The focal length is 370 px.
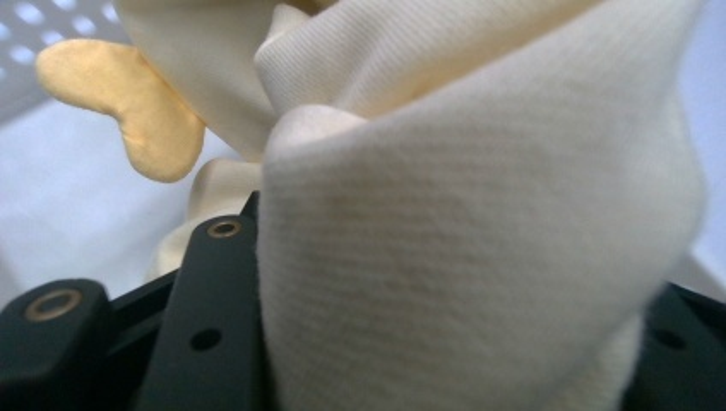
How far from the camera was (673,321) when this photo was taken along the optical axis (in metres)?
0.063

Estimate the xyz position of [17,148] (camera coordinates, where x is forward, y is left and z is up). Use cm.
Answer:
(18.3, 17.1, 2.9)

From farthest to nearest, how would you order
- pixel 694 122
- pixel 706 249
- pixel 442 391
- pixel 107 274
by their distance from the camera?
pixel 694 122
pixel 706 249
pixel 107 274
pixel 442 391

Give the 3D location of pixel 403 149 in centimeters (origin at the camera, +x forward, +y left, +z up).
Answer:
(4.7, -0.5, 0.7)

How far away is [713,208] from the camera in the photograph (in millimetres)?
227

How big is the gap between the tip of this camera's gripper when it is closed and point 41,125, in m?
0.190

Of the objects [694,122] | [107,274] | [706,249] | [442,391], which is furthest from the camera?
[694,122]

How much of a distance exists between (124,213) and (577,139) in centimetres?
19.7

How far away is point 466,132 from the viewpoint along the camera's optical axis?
46mm

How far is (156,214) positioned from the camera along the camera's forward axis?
0.182 m

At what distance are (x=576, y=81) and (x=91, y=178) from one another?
8.35 inches

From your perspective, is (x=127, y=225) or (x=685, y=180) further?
(x=127, y=225)

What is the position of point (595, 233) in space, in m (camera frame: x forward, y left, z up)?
(0.045, -0.028, -0.003)

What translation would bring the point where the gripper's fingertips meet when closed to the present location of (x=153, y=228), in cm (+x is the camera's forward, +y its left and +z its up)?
(7.2, 10.7, -1.6)

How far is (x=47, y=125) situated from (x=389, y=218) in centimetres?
22.0

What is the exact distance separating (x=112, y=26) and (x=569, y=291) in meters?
0.239

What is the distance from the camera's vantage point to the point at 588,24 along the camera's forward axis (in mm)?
45

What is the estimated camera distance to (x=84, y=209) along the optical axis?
0.586 ft

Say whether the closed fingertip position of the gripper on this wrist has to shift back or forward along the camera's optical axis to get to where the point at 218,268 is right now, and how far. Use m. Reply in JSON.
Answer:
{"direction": "back", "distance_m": 0.036}

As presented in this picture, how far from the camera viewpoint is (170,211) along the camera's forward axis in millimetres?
183

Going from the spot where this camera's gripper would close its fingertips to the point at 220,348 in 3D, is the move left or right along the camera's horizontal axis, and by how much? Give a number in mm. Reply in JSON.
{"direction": "left", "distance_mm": 26}

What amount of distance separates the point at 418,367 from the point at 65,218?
198mm

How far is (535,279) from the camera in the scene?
0.045m

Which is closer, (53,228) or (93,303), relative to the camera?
(93,303)

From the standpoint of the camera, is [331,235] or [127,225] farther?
[127,225]

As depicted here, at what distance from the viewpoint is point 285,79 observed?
0.247 ft

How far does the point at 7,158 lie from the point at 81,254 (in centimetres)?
6.3
